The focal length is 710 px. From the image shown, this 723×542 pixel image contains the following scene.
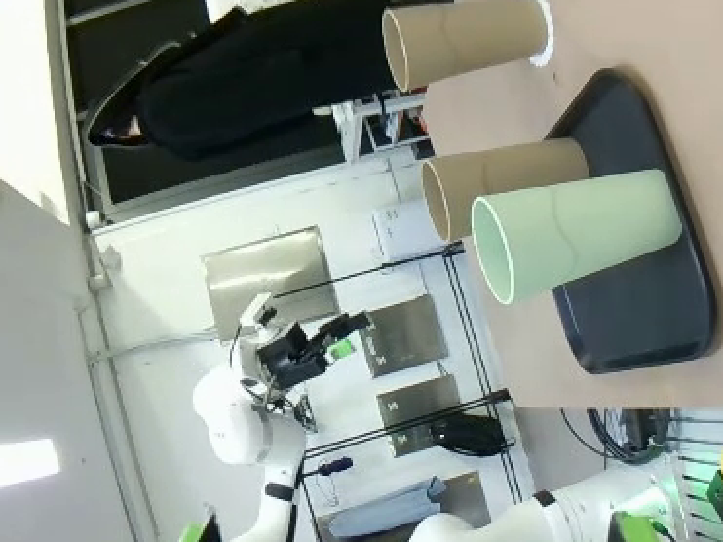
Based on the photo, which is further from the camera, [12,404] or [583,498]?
[12,404]

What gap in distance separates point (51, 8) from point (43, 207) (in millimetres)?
1503

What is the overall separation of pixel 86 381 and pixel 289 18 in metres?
2.354

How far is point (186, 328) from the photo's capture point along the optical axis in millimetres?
4321

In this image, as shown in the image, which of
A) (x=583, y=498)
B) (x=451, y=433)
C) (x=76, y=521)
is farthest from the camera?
(x=451, y=433)

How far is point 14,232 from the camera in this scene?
3237mm

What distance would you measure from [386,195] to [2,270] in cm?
245.3

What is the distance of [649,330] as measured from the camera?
638 mm

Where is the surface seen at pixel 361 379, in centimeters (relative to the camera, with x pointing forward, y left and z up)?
(419.6, 0.2, -64.1)

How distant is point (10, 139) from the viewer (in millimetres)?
4026

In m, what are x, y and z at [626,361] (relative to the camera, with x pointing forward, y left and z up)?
(0.697, -0.274, -0.091)

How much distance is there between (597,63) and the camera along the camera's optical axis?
612 mm

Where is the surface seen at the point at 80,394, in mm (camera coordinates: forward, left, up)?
(3592, 1516, -640)

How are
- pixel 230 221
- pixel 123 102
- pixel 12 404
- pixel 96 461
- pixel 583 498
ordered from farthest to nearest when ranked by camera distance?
1. pixel 230 221
2. pixel 96 461
3. pixel 12 404
4. pixel 123 102
5. pixel 583 498

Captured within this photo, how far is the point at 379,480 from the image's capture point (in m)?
4.015

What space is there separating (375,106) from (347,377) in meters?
1.645

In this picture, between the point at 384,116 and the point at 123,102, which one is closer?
the point at 123,102

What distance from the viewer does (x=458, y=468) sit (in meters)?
4.040

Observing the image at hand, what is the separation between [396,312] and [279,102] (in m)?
2.011

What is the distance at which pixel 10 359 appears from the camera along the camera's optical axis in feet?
9.514

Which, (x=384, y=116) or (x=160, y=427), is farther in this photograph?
(x=160, y=427)

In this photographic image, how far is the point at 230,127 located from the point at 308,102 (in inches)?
12.02

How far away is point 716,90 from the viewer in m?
0.450
